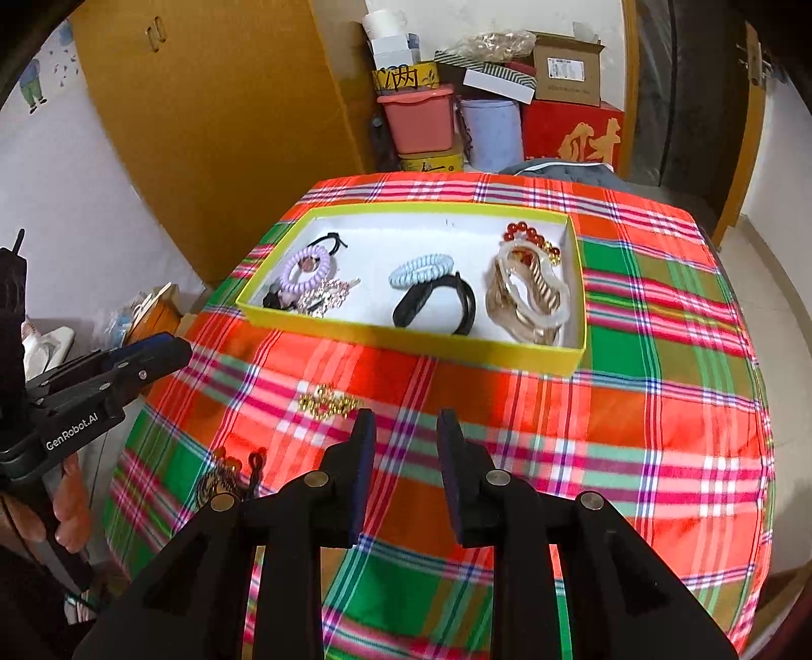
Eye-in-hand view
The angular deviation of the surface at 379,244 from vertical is 90°.
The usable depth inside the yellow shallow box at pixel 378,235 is 2.9cm.
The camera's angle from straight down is 39°.
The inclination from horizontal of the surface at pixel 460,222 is 77°.
